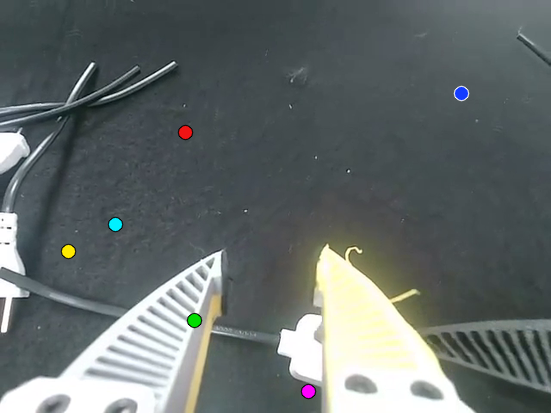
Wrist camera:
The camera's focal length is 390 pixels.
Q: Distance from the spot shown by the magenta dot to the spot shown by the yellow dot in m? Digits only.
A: 0.136
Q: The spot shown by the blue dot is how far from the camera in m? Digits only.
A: 0.310
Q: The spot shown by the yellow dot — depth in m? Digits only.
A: 0.197
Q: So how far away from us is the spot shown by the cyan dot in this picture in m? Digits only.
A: 0.208
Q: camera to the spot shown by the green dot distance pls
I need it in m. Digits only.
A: 0.094
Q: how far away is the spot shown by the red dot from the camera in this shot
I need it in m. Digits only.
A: 0.246
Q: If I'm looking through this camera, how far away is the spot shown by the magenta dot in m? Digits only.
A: 0.185
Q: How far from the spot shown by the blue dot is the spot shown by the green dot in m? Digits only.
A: 0.298
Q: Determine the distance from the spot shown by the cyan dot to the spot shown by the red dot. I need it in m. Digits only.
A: 0.073
